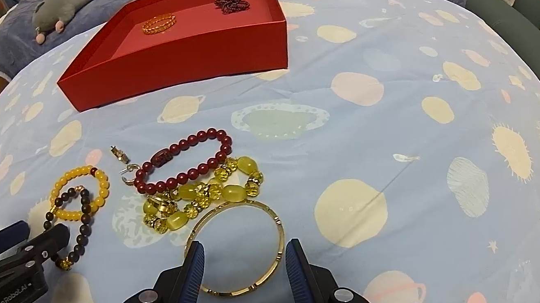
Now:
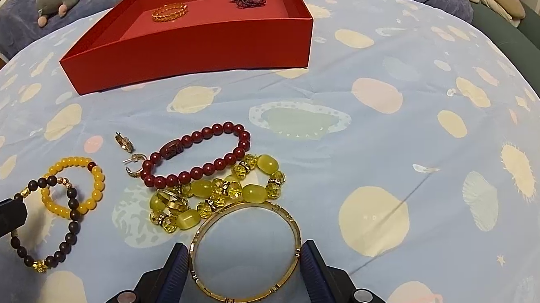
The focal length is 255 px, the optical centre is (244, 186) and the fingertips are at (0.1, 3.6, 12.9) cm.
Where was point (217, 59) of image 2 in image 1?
[203, 68]
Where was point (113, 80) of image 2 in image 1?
[108, 96]
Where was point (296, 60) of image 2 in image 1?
[275, 62]
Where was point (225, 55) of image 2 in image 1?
[209, 64]
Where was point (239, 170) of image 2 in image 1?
[220, 173]
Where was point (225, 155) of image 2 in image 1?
[207, 160]
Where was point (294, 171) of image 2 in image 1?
[272, 169]
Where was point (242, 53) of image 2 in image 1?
[225, 60]
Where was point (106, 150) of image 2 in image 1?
[105, 161]
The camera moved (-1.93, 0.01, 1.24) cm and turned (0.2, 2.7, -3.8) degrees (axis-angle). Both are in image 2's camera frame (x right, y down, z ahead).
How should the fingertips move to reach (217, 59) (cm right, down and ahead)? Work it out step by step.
In image 1: (203, 68)
Lens distortion: too large to triangulate
Estimated depth ~ 19.9 cm
Right of the camera ~ -2.3 cm
Down from the camera ~ -10.9 cm
From the fingertips = (right, down, depth) - fingertips = (-2.3, -10.9, 19.9) - (0.1, 3.6, 12.9) = (-2.4, -14.5, 7.0) cm
Is that point where the fingertips would close? no
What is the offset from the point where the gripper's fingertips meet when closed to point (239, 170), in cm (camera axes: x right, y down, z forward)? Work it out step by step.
In image 1: (220, 173)
Lens distortion: small
Without the rotation = (220, 173) rotated by (-0.2, -2.7, 3.8) degrees = (209, 172)
Parallax in x = 209 - 239 = -30 px
Pixels from centre = 209 - 244 = -35 px
Depth = (focal length * move right - pixels from centre * move ahead) / parallax = (255 * (-1.93) - (-35) * 1.24) / (-30) = (-492.15 - (-43.4)) / (-30) = -448.75 / (-30) = 15.0 cm
Right of the camera = (x - centre x) * depth / focal length = (239 - 244) * 15.0 / 255 = -0.3 cm
Down from the camera = (y - centre y) * depth / focal length = (170 - 186) * 15.0 / 255 = -0.9 cm
From the fingertips = (right, down, depth) - fingertips = (-0.3, -0.9, 15.0) - (0.1, 3.6, 12.9) = (-0.4, -4.5, 2.1) cm
Is that point where the fingertips would close? no
